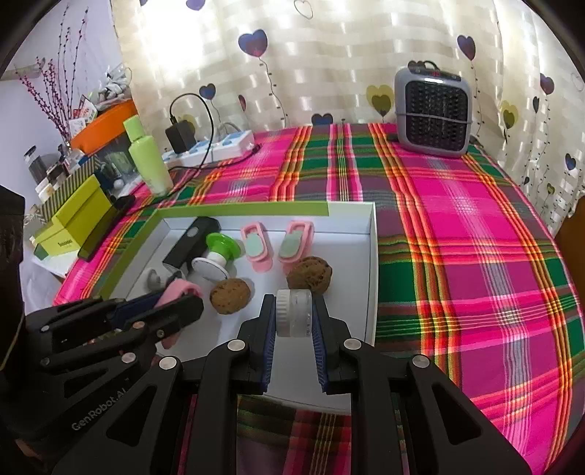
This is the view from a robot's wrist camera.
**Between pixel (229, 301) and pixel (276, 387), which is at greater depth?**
Pixel (229, 301).

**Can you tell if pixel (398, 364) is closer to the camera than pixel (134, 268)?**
Yes.

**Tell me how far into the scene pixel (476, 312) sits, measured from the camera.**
~11.7 cm.

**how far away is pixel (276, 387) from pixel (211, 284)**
~10.4 cm.

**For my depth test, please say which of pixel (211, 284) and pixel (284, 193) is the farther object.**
Pixel (284, 193).

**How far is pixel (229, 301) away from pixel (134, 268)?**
~14.4 cm.

